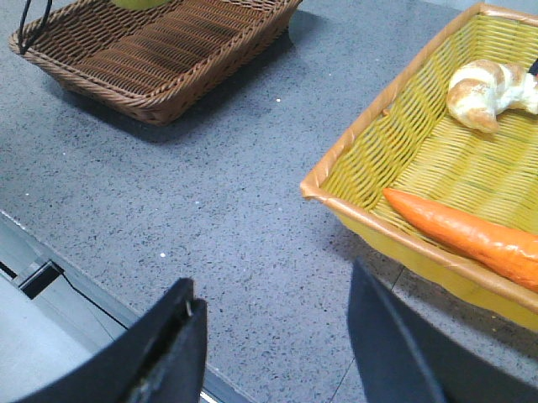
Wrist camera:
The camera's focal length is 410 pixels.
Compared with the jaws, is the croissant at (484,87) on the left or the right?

Right, as far as I can tell.

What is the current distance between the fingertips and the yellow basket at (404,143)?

Around 0.329 m to the yellow basket at (404,143).

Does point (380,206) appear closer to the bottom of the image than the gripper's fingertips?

No.

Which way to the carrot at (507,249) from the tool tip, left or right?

Right for the carrot at (507,249).

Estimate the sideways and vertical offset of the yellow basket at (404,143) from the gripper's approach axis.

Shift 0.130 m right and 0.027 m down.

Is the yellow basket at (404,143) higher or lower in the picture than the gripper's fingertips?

The yellow basket at (404,143) is higher in the picture.

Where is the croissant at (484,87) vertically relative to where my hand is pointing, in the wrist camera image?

0.022 m up.

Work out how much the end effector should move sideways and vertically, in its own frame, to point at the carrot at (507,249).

The gripper should go 0.166 m right and 0.071 m down.

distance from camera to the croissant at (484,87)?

It's 0.417 m away.

